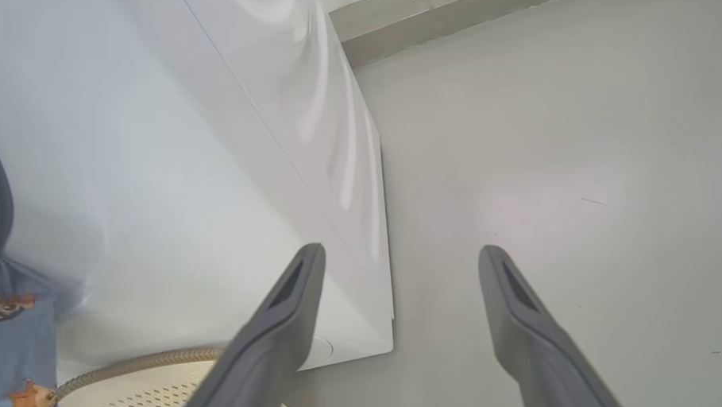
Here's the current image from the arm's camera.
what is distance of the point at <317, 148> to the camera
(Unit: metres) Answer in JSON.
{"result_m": 0.384}
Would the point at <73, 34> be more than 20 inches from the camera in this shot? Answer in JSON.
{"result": false}
